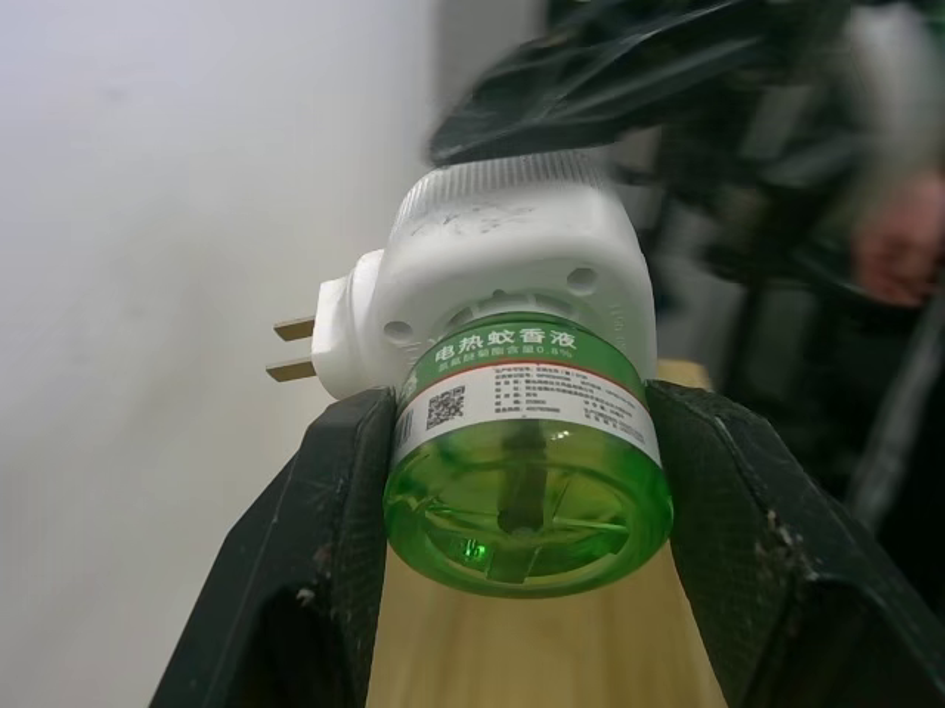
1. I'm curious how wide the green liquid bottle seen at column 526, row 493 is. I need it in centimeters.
Just about 3.8 cm.
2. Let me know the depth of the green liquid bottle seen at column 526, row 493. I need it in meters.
0.077 m from the camera.
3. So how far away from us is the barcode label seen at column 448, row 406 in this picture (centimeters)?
7.9 cm or so.
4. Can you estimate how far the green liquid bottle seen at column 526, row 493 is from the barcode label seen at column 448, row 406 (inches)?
The distance is about 0.6 in.
